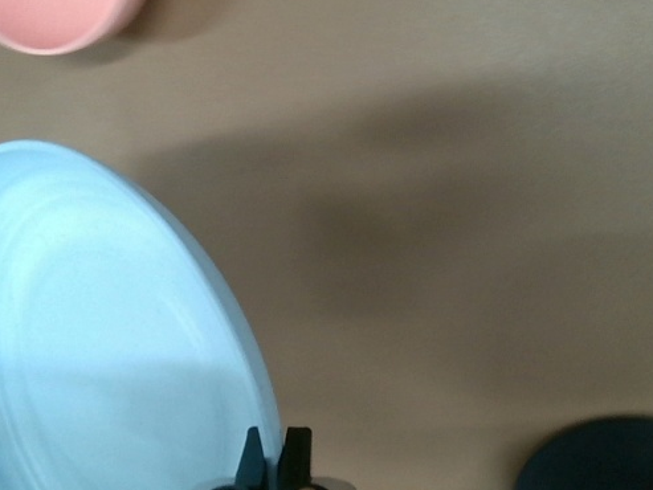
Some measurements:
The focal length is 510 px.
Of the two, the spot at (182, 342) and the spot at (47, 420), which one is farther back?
The spot at (47, 420).
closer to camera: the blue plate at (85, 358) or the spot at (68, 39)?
The blue plate at (85, 358).
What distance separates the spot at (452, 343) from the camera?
Around 13.5 in.
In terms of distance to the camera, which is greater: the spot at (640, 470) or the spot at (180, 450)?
The spot at (640, 470).
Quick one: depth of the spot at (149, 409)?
Around 8.4 in.
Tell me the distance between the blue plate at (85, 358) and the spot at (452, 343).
Around 9.0 in.
